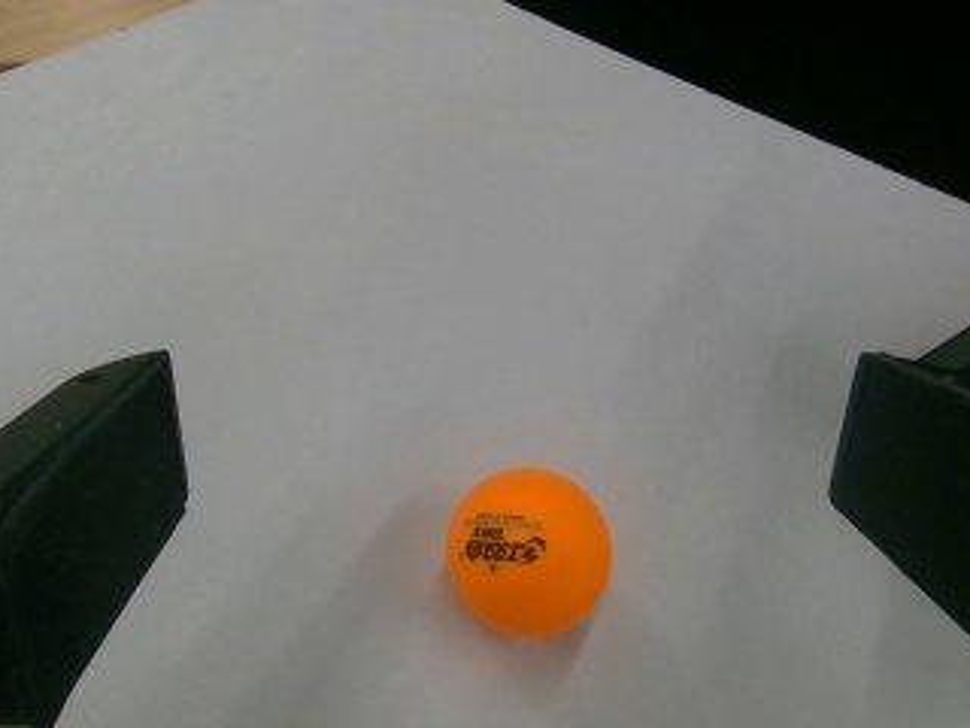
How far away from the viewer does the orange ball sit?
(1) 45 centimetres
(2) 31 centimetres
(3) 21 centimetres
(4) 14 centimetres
4
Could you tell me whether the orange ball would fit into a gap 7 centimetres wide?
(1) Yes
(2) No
1
